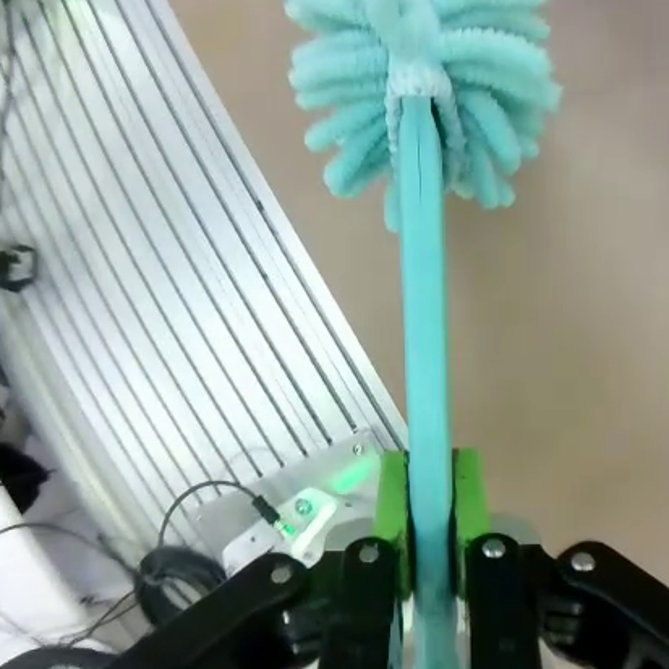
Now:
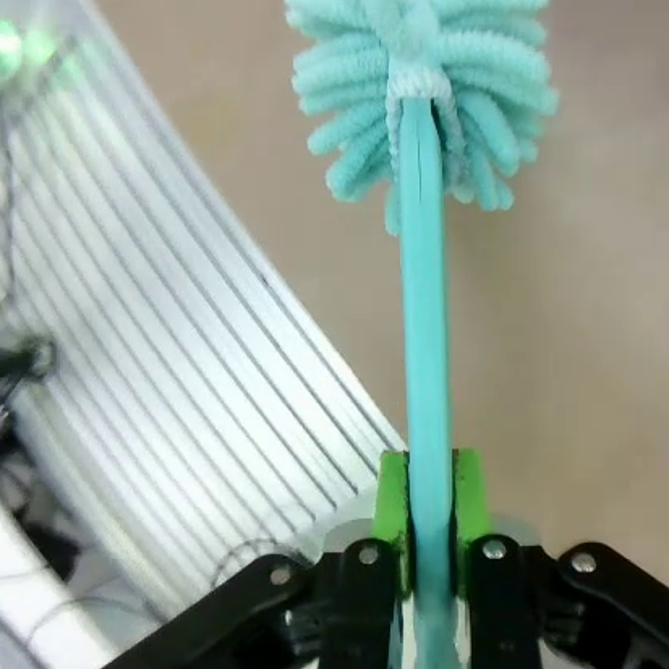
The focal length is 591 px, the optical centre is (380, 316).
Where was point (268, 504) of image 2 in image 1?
[236, 445]
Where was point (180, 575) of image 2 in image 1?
[138, 509]
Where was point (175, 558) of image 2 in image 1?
[135, 491]
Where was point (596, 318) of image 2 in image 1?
[613, 279]
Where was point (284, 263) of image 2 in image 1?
[281, 181]
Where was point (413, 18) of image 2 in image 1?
moved
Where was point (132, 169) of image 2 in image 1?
[138, 79]
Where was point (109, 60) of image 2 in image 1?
out of view
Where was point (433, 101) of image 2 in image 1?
moved
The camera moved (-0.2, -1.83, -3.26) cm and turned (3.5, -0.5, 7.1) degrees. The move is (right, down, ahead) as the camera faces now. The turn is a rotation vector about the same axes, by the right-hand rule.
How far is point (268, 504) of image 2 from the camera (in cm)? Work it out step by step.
Same point in image 1: (236, 445)
Lens distortion: too large to triangulate
Depth by eye ≈ 61.0 cm
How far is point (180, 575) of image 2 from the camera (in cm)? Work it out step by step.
Same point in image 1: (138, 509)
Lens distortion: too large to triangulate
Depth by eye ≈ 66.6 cm
